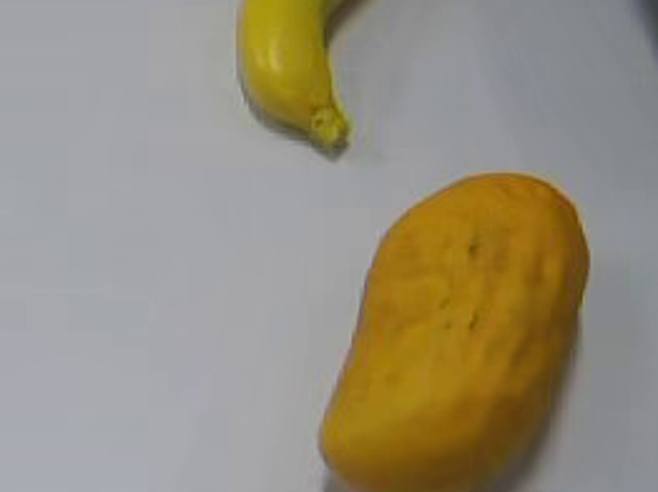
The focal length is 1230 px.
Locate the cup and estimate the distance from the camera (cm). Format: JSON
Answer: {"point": null, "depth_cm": null}
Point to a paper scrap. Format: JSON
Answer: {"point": null}
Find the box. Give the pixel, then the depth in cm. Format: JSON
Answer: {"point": null, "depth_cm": null}
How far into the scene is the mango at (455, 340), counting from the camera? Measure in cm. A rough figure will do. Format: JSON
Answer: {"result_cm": 33}
